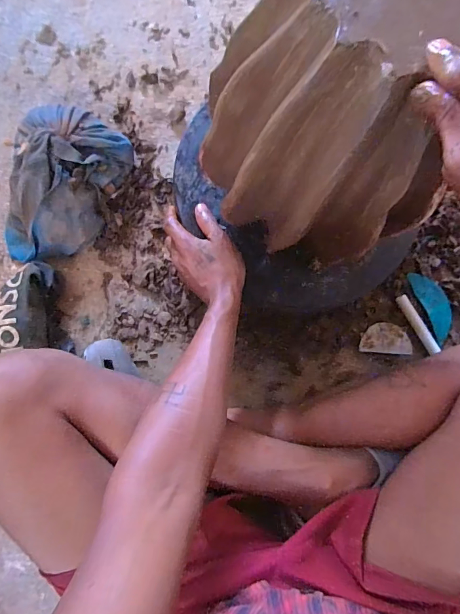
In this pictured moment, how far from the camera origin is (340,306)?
60.9cm

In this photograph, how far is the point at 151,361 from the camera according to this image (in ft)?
1.93

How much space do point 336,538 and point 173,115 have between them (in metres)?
0.65

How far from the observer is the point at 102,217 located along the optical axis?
23.26 inches

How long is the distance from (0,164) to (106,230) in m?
0.20

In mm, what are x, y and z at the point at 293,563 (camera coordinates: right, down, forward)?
(69, 282, 424)

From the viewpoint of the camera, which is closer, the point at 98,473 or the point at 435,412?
the point at 98,473

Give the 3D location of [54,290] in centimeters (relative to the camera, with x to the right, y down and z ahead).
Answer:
(-25.3, -2.2, 56.6)

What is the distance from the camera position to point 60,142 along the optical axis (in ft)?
1.80

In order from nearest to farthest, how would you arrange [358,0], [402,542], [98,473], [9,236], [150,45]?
1. [358,0]
2. [98,473]
3. [402,542]
4. [9,236]
5. [150,45]

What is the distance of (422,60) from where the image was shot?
0.855 feet

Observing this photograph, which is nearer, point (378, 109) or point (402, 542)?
point (378, 109)

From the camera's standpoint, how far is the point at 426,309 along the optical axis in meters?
0.63

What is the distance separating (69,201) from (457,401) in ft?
1.85

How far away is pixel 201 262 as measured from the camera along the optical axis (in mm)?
499

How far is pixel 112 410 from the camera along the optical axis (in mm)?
391

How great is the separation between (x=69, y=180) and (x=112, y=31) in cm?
30.1

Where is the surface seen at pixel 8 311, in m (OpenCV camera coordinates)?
(-0.299, 0.007, 0.527)

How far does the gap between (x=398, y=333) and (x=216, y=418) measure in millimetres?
376

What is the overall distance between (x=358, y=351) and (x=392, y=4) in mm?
449

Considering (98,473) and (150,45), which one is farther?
(150,45)

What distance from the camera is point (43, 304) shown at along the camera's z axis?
54.2 centimetres

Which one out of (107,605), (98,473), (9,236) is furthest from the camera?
(9,236)
